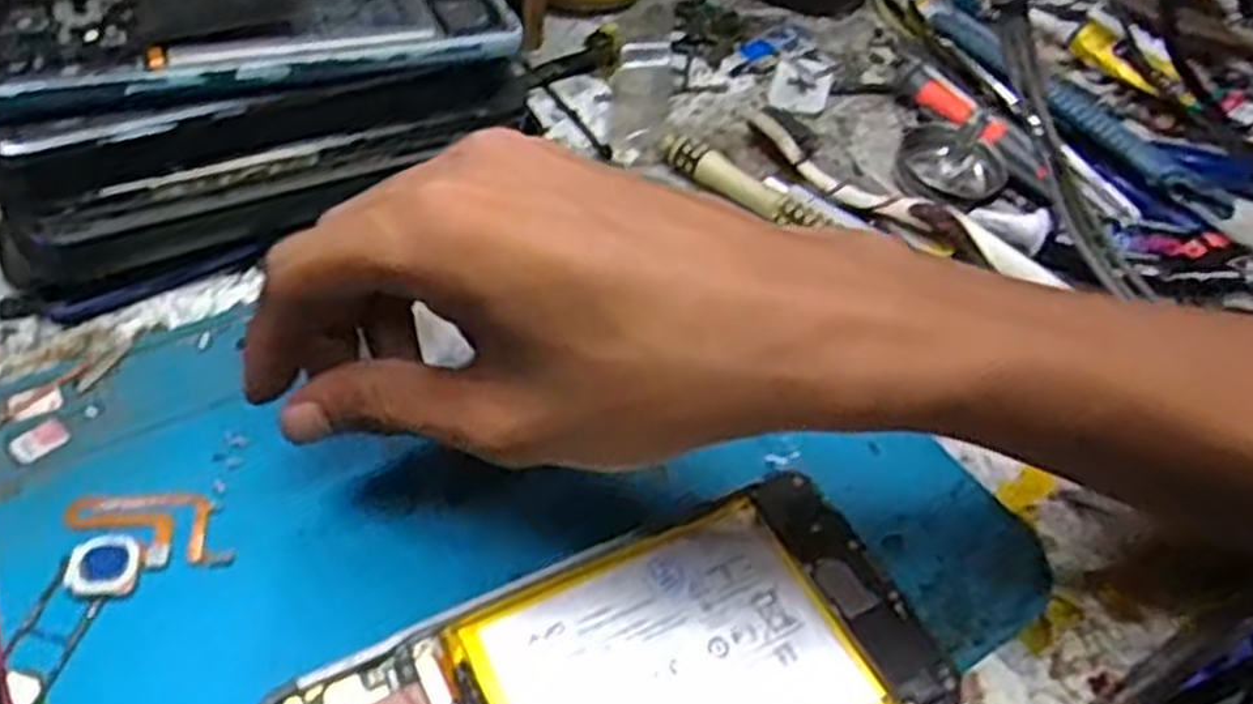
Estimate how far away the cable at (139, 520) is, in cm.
26.6
